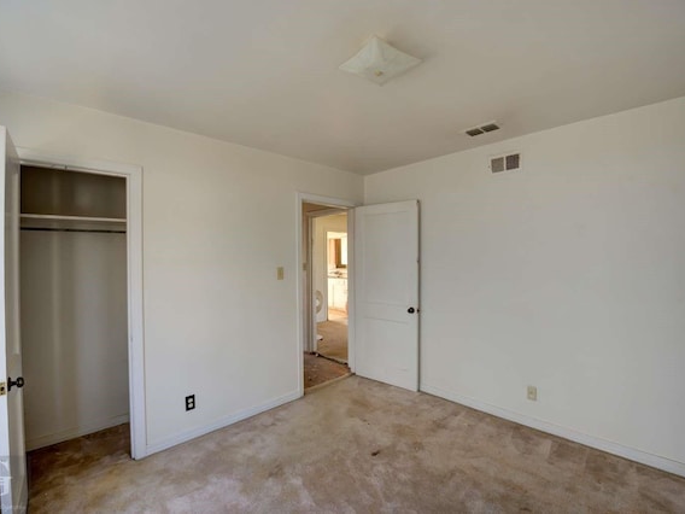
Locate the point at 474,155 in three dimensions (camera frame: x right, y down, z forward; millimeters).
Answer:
(1270, -979, 3176)

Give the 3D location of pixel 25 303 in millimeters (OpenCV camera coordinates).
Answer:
(-2402, 353, 2577)

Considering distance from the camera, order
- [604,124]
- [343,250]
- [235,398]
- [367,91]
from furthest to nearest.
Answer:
[343,250] > [235,398] > [604,124] > [367,91]

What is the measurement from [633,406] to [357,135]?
2911 mm

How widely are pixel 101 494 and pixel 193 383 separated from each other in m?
0.84

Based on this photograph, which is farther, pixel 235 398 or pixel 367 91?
pixel 235 398

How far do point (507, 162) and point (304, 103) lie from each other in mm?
1883

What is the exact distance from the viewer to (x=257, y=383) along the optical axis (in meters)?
3.18

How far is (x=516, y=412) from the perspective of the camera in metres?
2.92

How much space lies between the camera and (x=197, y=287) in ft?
9.16

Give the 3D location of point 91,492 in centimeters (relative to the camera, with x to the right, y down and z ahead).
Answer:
(-157, 148, 212)

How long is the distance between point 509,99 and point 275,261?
7.73 ft

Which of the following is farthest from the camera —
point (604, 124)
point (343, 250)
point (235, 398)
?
point (343, 250)

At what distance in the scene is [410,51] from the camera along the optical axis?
1.68m

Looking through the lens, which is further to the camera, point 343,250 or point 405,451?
point 343,250

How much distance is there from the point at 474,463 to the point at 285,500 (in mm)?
1325

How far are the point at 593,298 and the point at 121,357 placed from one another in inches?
158

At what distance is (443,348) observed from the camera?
3440 mm

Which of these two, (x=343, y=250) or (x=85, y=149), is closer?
(x=85, y=149)

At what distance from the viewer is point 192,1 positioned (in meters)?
1.34

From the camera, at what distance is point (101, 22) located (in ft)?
4.81

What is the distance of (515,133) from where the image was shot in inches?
110

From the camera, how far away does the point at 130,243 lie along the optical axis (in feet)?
8.08
